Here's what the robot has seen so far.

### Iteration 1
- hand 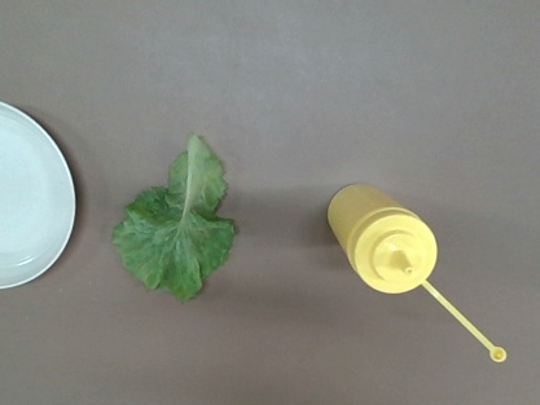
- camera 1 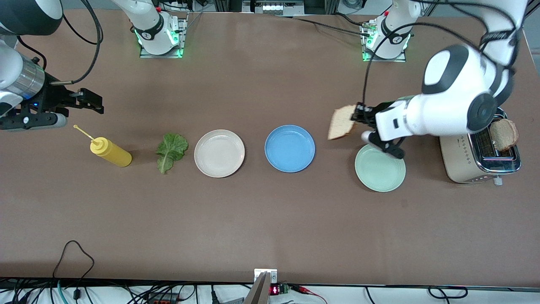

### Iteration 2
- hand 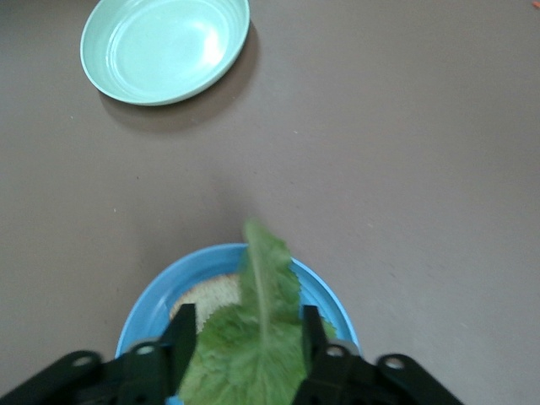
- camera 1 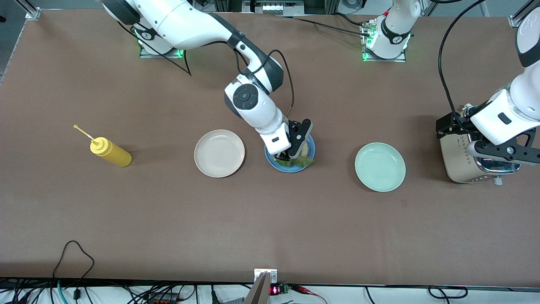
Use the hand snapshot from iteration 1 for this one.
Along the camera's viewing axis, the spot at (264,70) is 50.7 cm out.
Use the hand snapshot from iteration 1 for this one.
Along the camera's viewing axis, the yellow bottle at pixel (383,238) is 36.2 cm out.
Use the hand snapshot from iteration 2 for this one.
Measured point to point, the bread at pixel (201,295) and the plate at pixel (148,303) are 4.6 cm apart.
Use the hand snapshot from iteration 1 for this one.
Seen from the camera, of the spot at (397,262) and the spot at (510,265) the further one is the spot at (510,265).
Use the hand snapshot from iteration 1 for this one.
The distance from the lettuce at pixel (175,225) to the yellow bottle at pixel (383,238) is 23.2 cm.
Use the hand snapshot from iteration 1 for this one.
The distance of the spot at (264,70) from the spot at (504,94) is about 23.8 cm.
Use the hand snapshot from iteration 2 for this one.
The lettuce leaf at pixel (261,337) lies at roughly 24.7 cm from the camera.
